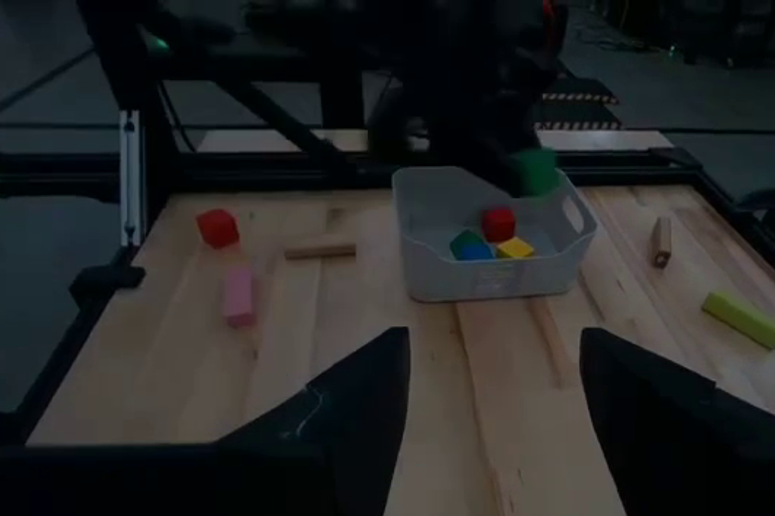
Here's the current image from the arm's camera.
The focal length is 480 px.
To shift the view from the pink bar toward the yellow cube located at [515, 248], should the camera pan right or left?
right
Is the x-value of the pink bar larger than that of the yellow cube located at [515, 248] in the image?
no
